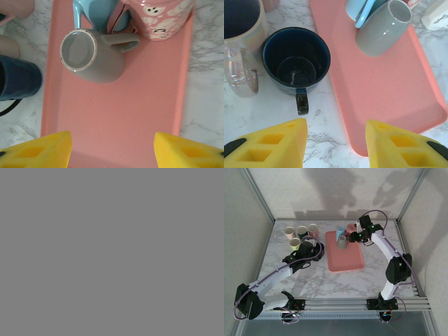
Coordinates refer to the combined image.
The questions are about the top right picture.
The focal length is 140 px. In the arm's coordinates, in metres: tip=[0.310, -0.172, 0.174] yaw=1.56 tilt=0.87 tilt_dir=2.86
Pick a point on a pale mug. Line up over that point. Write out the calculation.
Pale mug: at (241, 45)
Going straight down, the gripper lands at: (309, 126)
Offset right in the picture ≈ -0.091 m
Offset up in the picture ≈ 0.081 m
Picture right, in the arm's axes = (cos(yaw), sin(yaw)) = (cos(1.56), sin(1.56)) = (0.011, 1.000)
Picture up, in the arm's axes = (-sin(yaw), cos(yaw)) = (-1.000, 0.011)
Move = offset right × picture right + offset up × picture up = -0.091 × (0.011, 1.000) + 0.081 × (-1.000, 0.011) = (-0.082, -0.090) m
Target = tip + move = (0.310, -0.172) + (-0.082, -0.090) = (0.228, -0.262) m
Distance to move = √((-0.082)² + (-0.090)²) = 0.122 m
Already lined up (within 0.02 m)? 0.122 ≥ 0.02, so no
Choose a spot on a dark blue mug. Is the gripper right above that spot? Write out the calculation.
Dark blue mug: at (295, 61)
Going straight down, the gripper lands at: (309, 126)
Offset right in the picture ≈ -0.035 m
Offset up in the picture ≈ 0.117 m
Picture right, in the arm's axes = (cos(yaw), sin(yaw)) = (cos(1.56), sin(1.56)) = (0.011, 1.000)
Picture up, in the arm's axes = (-sin(yaw), cos(yaw)) = (-1.000, 0.011)
Move = offset right × picture right + offset up × picture up = -0.035 × (0.011, 1.000) + 0.117 × (-1.000, 0.011) = (-0.117, -0.034) m
Target = tip + move = (0.310, -0.172) + (-0.117, -0.034) = (0.193, -0.206) m
Distance to move = √((-0.117)² + (-0.034)²) = 0.122 m
Lined up (within 0.02 m)? 0.122 ≥ 0.02, so no
